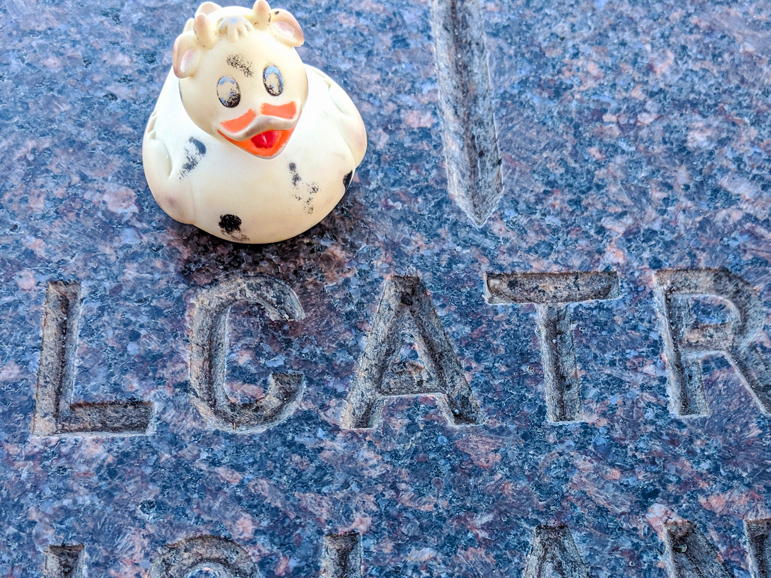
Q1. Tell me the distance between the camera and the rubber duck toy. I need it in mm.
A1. 258

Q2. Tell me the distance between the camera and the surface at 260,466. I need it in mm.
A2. 281

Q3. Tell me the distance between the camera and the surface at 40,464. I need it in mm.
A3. 277

